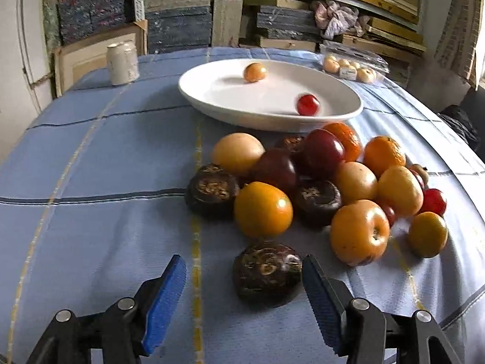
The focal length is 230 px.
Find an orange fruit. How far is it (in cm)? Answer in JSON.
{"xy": [263, 211], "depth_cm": 13.9}
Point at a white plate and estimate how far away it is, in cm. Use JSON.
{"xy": [215, 88], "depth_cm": 32.1}
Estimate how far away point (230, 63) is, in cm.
35.3
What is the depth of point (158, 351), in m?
0.104
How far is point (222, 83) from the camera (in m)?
0.333
